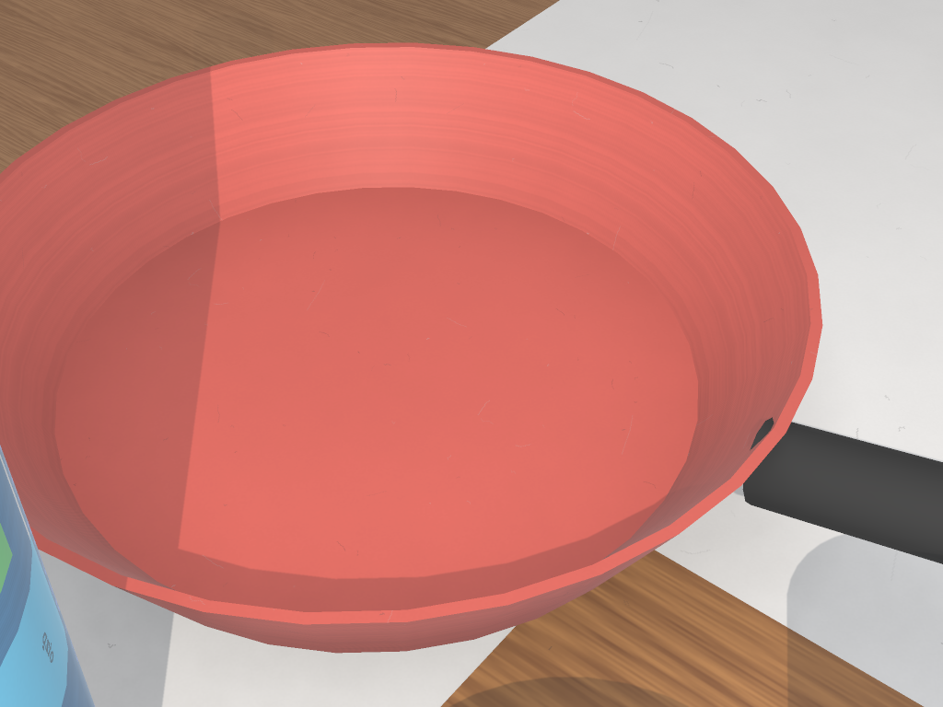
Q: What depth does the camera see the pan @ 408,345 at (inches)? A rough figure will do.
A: 15 inches
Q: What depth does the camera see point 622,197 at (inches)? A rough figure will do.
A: 16 inches
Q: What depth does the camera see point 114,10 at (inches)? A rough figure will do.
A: 77 inches
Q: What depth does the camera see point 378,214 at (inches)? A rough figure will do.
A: 17 inches
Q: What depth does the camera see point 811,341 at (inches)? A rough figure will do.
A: 13 inches
